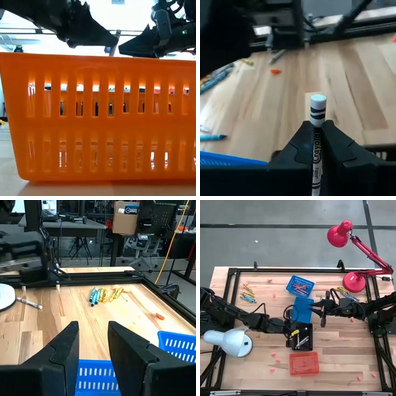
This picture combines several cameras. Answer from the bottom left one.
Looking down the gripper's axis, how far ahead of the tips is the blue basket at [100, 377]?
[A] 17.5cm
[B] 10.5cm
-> B
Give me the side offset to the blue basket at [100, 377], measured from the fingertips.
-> 2.0cm right.
